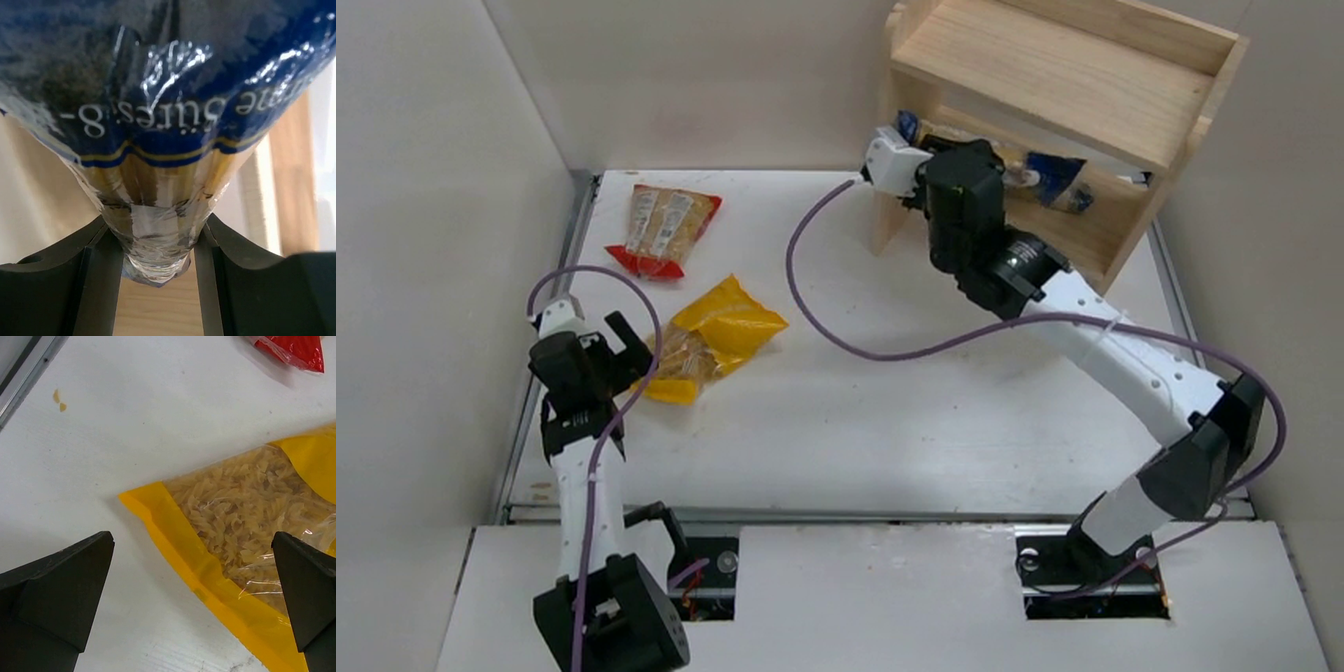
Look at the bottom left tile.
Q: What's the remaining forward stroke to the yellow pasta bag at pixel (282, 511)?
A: 49 mm.
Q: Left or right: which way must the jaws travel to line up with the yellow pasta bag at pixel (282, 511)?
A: Right.
